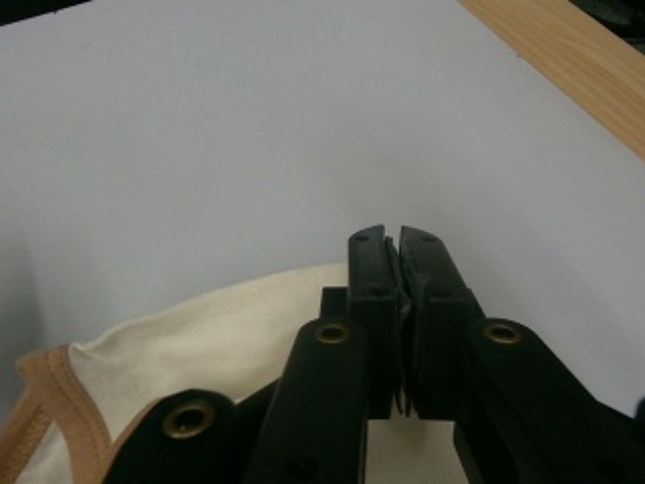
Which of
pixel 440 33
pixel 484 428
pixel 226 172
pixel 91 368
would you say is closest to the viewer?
pixel 484 428

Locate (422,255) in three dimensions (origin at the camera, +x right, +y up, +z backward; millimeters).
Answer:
(22, -3, -96)

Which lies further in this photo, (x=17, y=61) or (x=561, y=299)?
(x=17, y=61)

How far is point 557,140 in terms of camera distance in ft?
0.76

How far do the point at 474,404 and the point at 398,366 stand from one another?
0.02 metres

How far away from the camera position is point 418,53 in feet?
0.89

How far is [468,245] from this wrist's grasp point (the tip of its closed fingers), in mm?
105

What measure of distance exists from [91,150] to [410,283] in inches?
8.58

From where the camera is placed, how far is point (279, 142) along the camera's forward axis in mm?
241

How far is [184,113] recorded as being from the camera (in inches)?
10.04

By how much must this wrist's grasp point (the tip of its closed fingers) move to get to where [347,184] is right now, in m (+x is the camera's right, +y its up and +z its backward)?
(-0.002, 0.036, -0.113)

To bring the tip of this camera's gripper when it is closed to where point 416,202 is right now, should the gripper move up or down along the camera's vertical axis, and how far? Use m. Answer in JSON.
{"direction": "up", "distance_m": 0.026}

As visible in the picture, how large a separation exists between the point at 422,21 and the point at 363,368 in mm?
285

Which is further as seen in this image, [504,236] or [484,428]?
[504,236]

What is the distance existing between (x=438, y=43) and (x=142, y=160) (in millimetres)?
194

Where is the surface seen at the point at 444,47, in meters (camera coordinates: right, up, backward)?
(0.078, 0.124, -0.274)

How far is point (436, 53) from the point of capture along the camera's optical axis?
0.890 ft

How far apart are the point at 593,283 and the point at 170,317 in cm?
18.5

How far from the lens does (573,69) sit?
0.29 metres

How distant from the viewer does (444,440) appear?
0.529ft

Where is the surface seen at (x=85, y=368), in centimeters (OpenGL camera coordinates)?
(-9.3, -5.0, -17.7)

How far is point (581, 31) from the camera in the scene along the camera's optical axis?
0.31 metres

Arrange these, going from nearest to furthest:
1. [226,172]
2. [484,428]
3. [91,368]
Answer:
[484,428] < [91,368] < [226,172]

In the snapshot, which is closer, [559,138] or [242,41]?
[559,138]

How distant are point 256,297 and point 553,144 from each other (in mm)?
177

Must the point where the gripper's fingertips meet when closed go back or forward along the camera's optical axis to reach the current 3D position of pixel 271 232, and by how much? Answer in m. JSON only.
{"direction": "forward", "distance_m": 0.100}

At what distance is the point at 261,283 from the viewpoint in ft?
0.63
